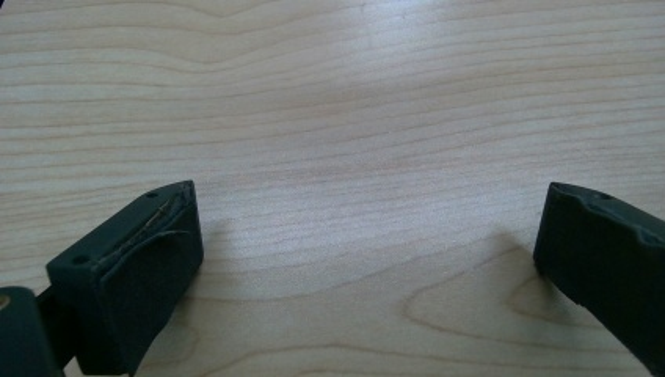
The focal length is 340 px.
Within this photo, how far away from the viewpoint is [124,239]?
6.1 cm

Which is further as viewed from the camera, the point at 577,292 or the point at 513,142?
the point at 513,142

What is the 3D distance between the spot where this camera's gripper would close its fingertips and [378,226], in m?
0.016

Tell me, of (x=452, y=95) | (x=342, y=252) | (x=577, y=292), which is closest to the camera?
(x=577, y=292)

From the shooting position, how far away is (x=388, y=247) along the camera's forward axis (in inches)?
3.74

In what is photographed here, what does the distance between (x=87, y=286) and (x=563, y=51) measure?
15.9 cm

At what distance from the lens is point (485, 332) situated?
8.6 cm

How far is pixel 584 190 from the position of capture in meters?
0.069

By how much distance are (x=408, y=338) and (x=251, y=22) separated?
4.84 inches

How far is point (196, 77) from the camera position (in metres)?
0.120

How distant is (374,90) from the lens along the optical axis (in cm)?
11.7

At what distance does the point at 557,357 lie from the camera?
0.273 feet

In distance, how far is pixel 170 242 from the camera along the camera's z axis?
0.235 ft

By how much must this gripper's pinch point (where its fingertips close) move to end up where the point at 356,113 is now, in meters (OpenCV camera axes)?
(-0.002, -0.031, 0.000)

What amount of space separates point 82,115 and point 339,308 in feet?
0.346

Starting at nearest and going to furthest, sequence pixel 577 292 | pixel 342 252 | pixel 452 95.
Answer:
pixel 577 292
pixel 342 252
pixel 452 95

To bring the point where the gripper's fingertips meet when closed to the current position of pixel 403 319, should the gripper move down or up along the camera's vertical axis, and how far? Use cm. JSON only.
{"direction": "down", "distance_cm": 2.7}

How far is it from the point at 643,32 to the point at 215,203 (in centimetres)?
16.8

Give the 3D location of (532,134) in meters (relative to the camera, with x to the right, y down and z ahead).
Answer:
(0.065, -0.017, 0.109)

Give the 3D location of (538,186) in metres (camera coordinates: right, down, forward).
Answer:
(0.063, -0.001, 0.102)

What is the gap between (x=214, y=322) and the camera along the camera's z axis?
8.7 centimetres

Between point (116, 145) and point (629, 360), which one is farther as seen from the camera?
point (116, 145)

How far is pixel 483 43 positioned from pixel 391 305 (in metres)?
0.102

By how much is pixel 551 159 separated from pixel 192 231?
0.106m

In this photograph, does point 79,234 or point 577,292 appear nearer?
point 577,292

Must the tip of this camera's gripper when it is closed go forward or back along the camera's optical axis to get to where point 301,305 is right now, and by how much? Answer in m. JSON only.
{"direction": "back", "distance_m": 0.024}

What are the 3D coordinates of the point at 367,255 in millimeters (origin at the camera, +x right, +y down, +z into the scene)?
(10, 19, 94)
